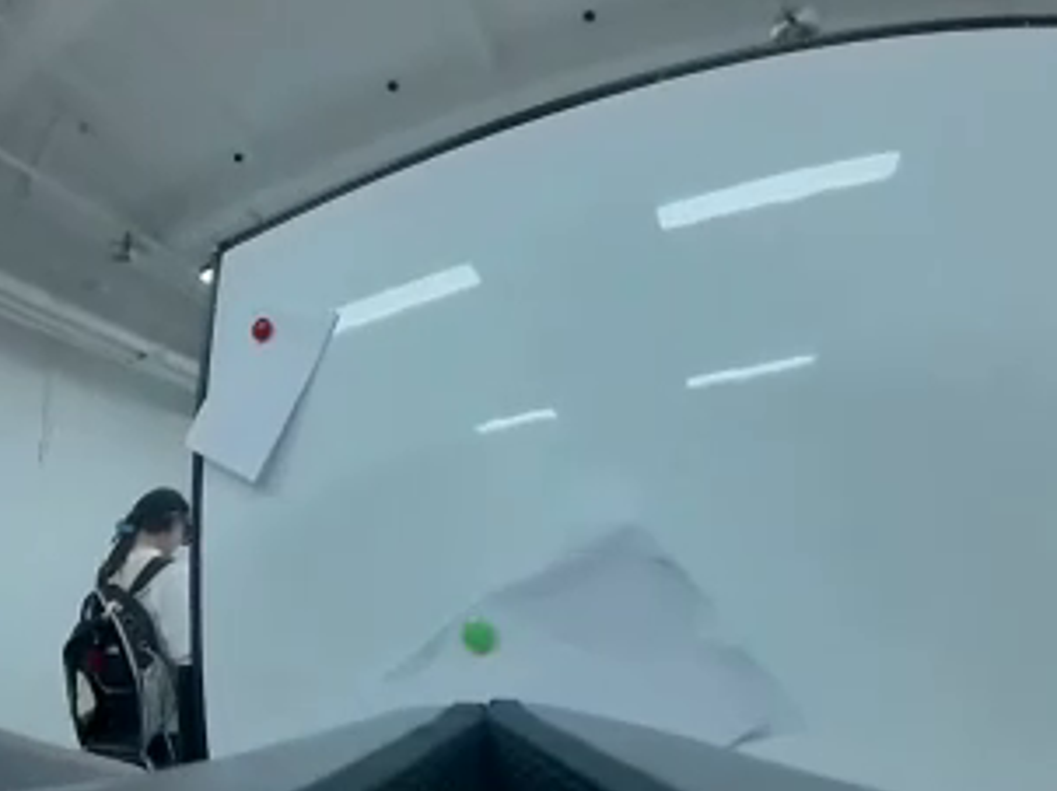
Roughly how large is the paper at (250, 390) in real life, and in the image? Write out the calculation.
Physical size ≈ 19.7 cm
Edges: (214, 465), (292, 308)
Size in pixels = sqrt((292 - 214)^2 + (465 - 308)^2) = 175 px
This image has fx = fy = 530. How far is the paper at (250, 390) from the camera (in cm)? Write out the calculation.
Distance = focal length * physical size / size in pixels = 530 * 19.7 / 175 = 59.7 cm
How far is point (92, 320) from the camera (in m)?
2.387
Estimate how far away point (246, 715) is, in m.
0.470
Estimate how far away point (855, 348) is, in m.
0.353
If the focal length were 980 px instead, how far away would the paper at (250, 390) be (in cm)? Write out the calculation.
Distance = focal length * physical size / size in pixels = 980 * 19.7 / 175 = 110.3 cm
